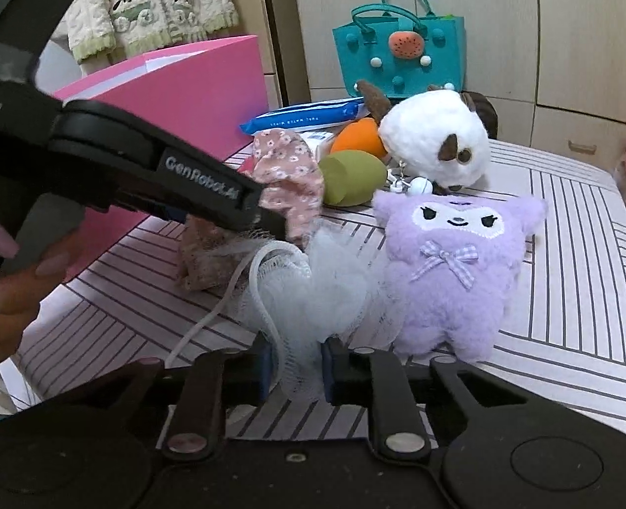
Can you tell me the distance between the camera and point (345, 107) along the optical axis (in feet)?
0.952

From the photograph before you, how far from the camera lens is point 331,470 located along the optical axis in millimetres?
56

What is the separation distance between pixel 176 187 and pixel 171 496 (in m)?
0.089

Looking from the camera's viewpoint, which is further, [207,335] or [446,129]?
[446,129]

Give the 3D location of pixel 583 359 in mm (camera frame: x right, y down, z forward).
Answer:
(130, 50, 137)

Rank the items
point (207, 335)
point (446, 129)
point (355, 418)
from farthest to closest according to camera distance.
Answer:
point (446, 129)
point (207, 335)
point (355, 418)

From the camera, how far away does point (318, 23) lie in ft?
3.015

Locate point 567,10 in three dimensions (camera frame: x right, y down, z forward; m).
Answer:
(0.680, -0.634, 0.634)

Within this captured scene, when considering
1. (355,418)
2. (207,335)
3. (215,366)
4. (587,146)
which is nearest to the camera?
(215,366)

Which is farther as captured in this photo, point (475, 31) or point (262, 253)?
point (475, 31)

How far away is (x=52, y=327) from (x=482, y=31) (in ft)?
3.508

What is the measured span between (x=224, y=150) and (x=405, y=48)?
59.6 centimetres

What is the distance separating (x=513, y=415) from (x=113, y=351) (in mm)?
182

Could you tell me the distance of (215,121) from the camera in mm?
312

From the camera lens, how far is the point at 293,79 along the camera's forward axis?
1115mm

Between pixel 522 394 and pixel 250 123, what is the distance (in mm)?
321

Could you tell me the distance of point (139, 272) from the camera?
0.220 meters

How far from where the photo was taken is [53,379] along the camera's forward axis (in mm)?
155

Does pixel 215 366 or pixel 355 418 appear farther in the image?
pixel 355 418

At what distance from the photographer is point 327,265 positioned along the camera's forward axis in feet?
0.496

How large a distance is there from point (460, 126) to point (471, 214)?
0.073m

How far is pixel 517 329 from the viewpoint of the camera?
0.157 meters

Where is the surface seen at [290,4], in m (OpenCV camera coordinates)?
(-0.064, -0.823, 1.014)
